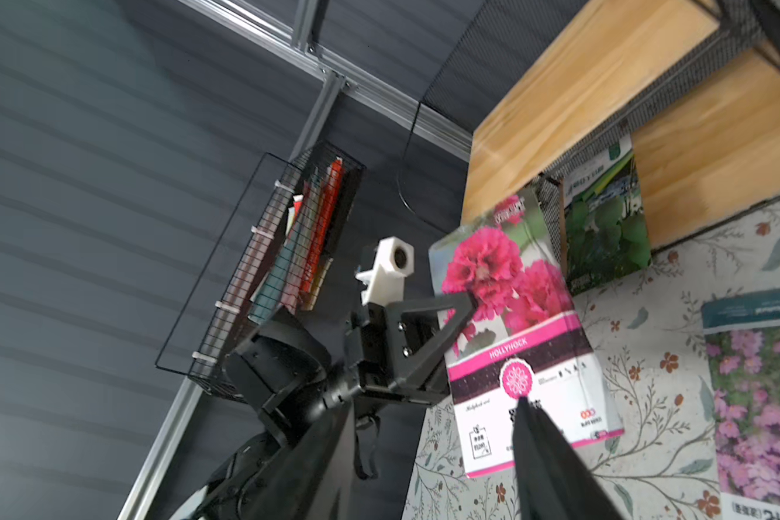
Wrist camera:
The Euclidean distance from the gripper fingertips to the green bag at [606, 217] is 42.8 centimetres.
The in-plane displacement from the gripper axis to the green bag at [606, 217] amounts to 20.0 centimetres right and 13.5 centimetres down.
